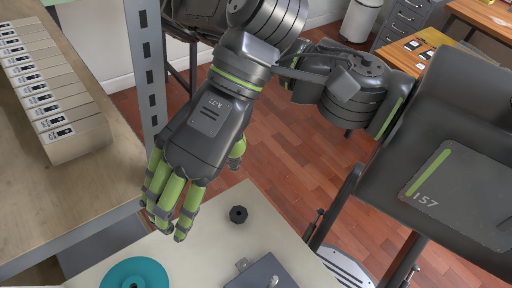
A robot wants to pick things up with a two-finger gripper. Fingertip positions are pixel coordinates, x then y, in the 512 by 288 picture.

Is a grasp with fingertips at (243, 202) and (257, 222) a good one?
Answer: No

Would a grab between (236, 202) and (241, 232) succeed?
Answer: Yes

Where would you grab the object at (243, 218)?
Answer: [[223, 214], [251, 220]]

